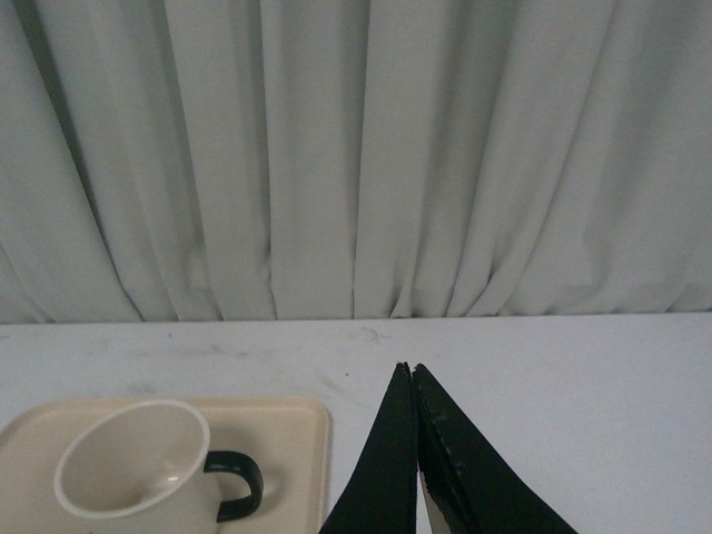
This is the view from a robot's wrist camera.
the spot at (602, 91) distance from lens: 41.6 cm.
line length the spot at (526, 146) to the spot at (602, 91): 8.2 cm.
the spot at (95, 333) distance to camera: 56.3 cm.
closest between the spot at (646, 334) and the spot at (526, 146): The spot at (526, 146).
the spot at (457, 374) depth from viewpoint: 49.2 cm.
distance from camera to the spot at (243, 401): 44.5 cm.
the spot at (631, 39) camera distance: 39.4 cm.
